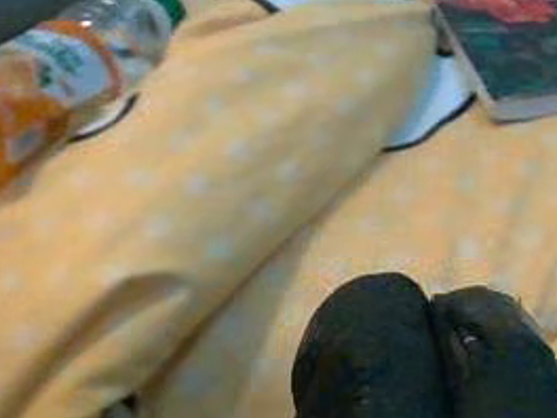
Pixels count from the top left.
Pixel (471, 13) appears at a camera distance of 53 centimetres.
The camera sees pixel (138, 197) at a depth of 37 centimetres.
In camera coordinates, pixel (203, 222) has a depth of 36 centimetres.
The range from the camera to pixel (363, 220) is 40 centimetres.
